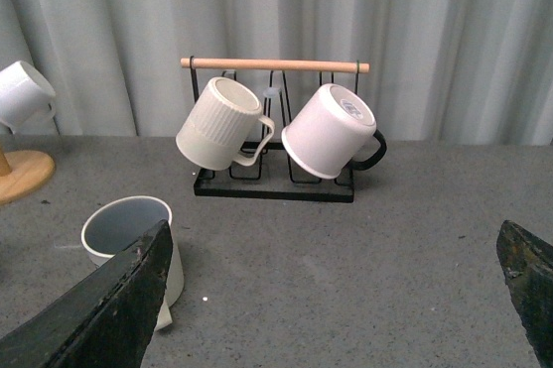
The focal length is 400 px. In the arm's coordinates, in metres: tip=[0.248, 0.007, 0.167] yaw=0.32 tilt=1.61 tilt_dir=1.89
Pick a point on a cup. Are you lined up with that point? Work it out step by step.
Cup: at (226, 111)
Where the gripper would land, going straight down: below the picture
Gap right in the picture ≈ -0.095 m
Gap up in the picture ≈ 0.354 m
Picture right, in the arm's axes = (cos(yaw), sin(yaw)) = (cos(0.32), sin(0.32)) = (0.949, 0.315)
Picture up, in the arm's axes = (-sin(yaw), cos(yaw)) = (-0.315, 0.949)
Move = gap right × picture right + gap up × picture up = -0.095 × (0.949, 0.315) + 0.354 × (-0.315, 0.949) = (-0.202, 0.306) m
Target = tip + move = (0.248, 0.007) + (-0.202, 0.306) = (0.046, 0.313) m
Length of the move = √((-0.202)² + 0.306²) = 0.367 m
Lined up (within 0.02 m)? 0.367 ≥ 0.02, so no
